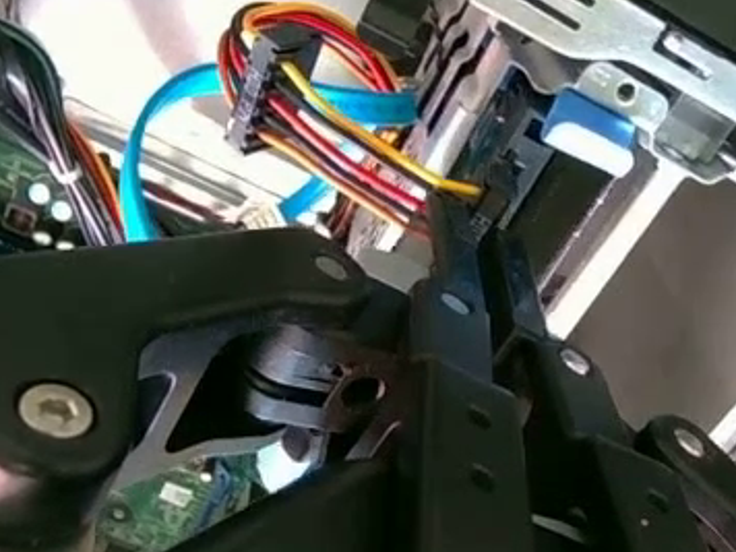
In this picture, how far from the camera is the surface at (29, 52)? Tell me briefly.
That's 23.7 cm.
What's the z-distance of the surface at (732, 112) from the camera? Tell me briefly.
Roughly 13.5 cm.
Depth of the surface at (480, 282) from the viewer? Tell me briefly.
The depth is 13.4 cm.
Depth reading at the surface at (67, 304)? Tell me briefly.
Looks like 8.4 cm.
